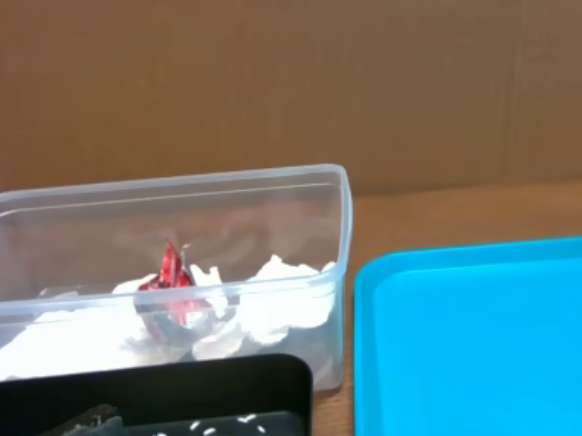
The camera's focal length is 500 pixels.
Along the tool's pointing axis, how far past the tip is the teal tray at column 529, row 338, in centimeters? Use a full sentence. Moving straight along its axis, the tool tip reaches the level of the teal tray at column 529, row 338 after 23.1 centimeters.
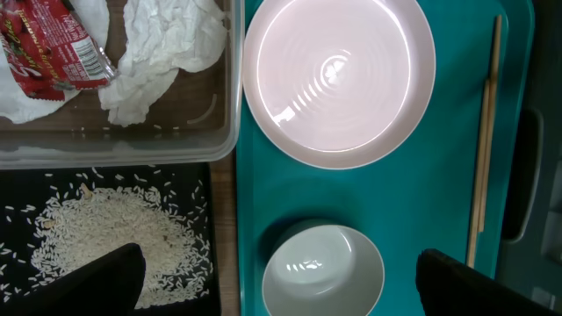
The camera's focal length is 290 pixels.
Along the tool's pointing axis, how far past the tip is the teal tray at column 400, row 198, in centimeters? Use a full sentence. Moving straight along its axis, the tool tip reaches the level of the teal tray at column 400, row 198 after 19.8 centimeters.
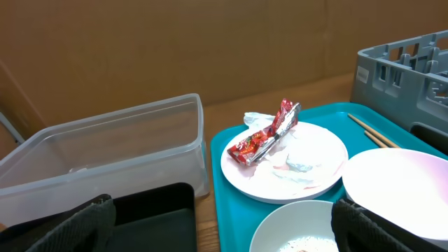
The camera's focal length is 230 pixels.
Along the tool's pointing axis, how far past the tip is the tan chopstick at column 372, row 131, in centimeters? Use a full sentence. Moving straight along its axis, the tool tip reaches the level of the tan chopstick at column 372, row 131 after 26.3 centimeters.
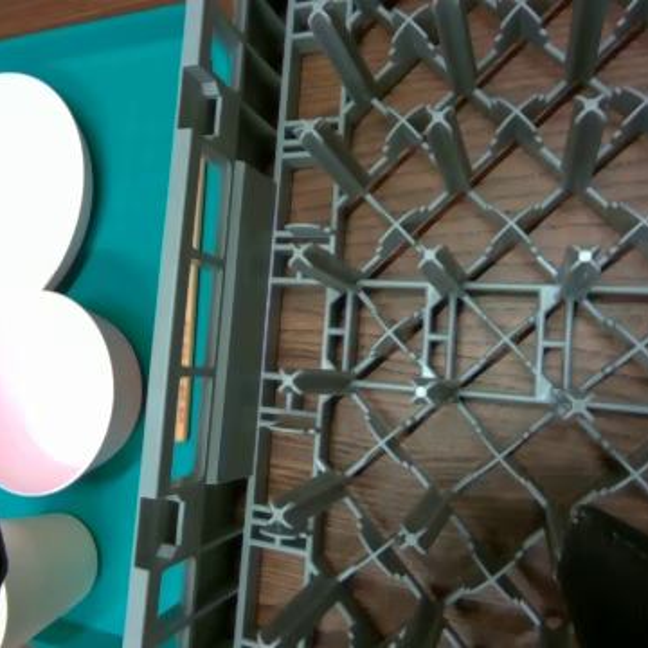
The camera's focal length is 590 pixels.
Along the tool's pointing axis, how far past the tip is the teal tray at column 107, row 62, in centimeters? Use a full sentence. Moving straight along its axis, the tool tip reaches the level of the teal tray at column 107, row 62 after 37.0 centimeters.
